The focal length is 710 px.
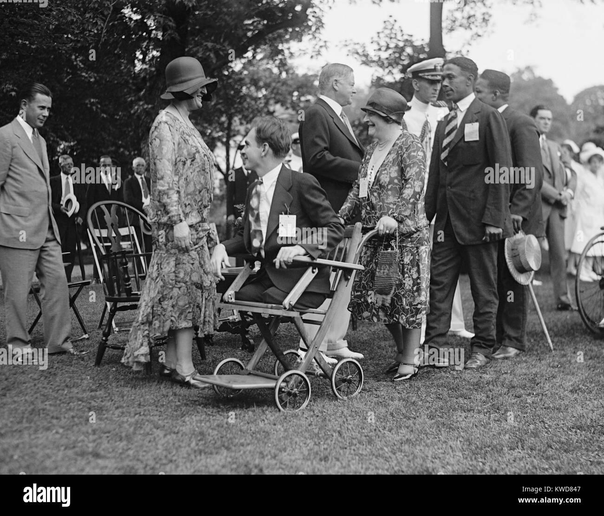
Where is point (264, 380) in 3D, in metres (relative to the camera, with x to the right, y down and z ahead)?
(-0.22, 0.73, 4.23)

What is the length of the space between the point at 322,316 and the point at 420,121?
1.99m

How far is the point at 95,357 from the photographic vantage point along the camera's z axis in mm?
5496

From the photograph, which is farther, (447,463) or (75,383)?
(75,383)

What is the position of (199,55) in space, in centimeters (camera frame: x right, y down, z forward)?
(-154, -304, 1061)

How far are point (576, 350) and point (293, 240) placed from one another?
3417 mm

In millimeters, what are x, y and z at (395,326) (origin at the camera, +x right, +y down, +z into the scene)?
(704, 520, 5344)

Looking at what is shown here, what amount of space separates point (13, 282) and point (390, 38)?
9.04 meters

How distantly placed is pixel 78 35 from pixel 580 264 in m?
6.00

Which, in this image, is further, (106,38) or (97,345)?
(106,38)

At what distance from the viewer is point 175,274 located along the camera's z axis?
464cm

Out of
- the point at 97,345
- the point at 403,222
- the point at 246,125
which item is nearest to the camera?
the point at 403,222

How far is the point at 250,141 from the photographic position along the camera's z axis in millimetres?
4375

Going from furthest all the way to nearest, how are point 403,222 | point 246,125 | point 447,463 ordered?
point 246,125, point 403,222, point 447,463

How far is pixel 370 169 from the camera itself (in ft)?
16.9

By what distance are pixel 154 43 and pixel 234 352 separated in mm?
5618

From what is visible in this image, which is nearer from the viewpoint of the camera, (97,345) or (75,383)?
(75,383)

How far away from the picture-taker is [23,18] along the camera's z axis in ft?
21.6

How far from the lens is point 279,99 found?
1978 cm

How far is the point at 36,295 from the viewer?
6094 millimetres

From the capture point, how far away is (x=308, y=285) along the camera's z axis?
431cm

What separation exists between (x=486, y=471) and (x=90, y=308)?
239 inches

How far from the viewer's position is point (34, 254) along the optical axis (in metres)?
5.54
